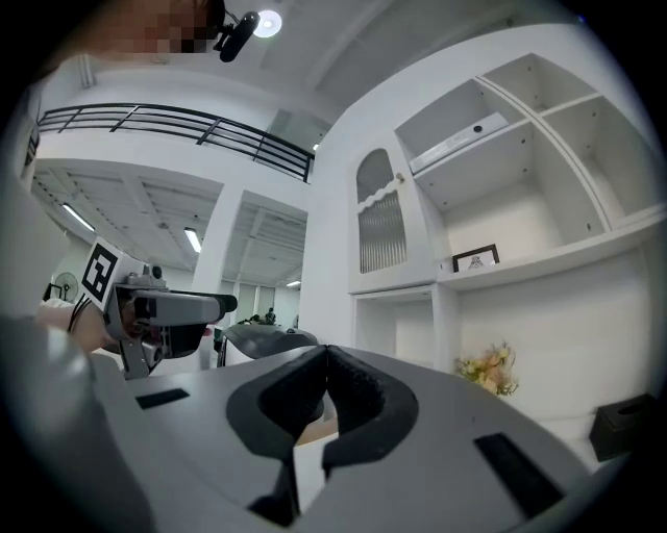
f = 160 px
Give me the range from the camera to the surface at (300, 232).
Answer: The depth is 266.1 centimetres.
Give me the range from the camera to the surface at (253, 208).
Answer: The depth is 202.2 centimetres.
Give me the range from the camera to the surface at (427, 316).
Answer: The depth is 52.6 centimetres.
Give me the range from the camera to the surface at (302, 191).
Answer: The depth is 186.5 centimetres.
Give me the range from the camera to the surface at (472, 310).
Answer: The depth is 39.8 centimetres.
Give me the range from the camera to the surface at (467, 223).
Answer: The depth is 45.4 centimetres.
